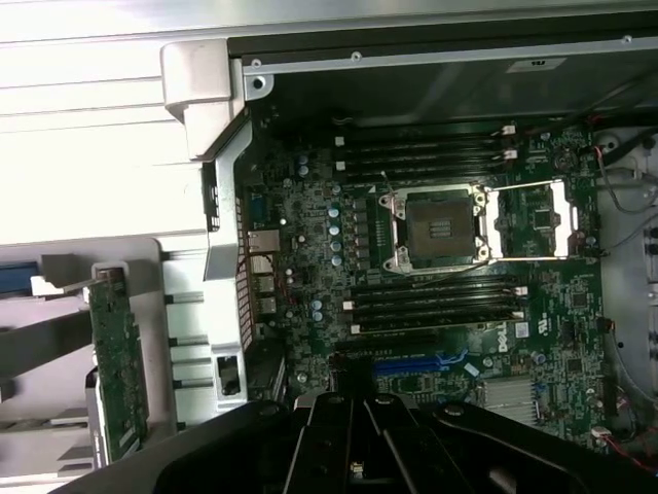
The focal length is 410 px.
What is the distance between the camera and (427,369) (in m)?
0.35

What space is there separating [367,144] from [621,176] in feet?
0.78

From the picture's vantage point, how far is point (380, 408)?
4.23 inches

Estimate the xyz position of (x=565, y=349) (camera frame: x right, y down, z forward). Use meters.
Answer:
(0.212, 0.087, 0.358)

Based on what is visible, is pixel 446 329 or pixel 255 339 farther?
pixel 446 329

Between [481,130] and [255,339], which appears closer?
[255,339]

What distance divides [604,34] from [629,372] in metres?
0.31

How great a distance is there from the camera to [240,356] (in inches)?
8.04

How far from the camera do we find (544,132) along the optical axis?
34.7 cm

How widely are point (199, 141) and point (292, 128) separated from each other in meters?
0.14

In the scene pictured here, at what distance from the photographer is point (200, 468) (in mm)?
83

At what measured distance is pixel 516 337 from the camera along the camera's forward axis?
14.03 inches

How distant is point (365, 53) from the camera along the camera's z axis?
0.20 metres

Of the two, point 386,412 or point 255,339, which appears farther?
point 255,339

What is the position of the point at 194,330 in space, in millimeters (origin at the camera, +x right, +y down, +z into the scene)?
(-122, 72, 372)

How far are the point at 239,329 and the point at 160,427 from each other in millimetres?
229

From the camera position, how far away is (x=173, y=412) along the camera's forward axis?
1.220ft

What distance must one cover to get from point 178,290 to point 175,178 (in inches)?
4.02

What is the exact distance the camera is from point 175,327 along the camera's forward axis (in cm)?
37.1

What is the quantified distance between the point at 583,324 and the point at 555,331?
0.086ft

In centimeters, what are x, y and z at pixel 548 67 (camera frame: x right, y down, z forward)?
(13.6, -11.4, 24.7)

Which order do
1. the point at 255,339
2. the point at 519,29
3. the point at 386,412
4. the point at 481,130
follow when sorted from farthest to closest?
the point at 481,130 > the point at 255,339 > the point at 519,29 > the point at 386,412

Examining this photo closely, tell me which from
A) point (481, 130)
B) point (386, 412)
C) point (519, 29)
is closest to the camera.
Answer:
point (386, 412)
